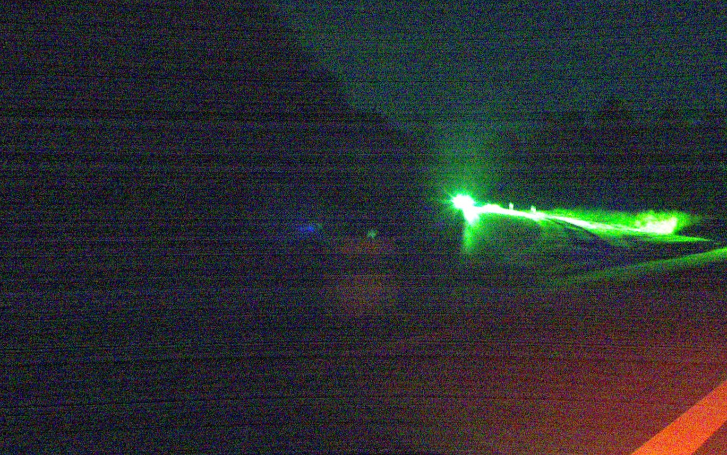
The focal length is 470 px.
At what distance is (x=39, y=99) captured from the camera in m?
12.2

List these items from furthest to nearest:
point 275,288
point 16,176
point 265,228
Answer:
point 265,228 → point 16,176 → point 275,288

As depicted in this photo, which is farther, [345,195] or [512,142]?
[512,142]

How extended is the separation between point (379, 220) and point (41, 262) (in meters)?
16.9

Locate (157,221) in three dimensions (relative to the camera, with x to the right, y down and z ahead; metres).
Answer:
(-7.03, -0.21, 16.43)

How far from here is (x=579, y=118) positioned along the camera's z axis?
6916 cm

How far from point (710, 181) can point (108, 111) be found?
76.8 m

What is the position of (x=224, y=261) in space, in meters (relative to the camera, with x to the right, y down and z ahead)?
(-4.11, 0.97, 14.24)

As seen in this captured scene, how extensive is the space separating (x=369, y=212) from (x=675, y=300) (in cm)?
2163

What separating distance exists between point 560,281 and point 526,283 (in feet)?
2.34

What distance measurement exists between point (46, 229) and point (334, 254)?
8988mm

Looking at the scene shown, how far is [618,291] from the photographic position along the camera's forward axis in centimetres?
890

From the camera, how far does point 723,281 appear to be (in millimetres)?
9935

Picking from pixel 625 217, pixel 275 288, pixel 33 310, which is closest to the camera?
pixel 33 310

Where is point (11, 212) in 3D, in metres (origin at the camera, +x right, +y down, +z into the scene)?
(-8.57, -0.36, 11.89)

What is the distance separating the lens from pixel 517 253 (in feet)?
51.6

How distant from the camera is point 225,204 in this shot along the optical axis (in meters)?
17.8

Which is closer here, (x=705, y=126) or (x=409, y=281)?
(x=409, y=281)

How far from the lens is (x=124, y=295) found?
9.36 metres

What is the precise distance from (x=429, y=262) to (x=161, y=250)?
24.9 ft

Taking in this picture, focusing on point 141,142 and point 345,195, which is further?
point 345,195

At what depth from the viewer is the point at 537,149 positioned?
73820 mm

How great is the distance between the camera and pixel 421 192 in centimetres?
3772
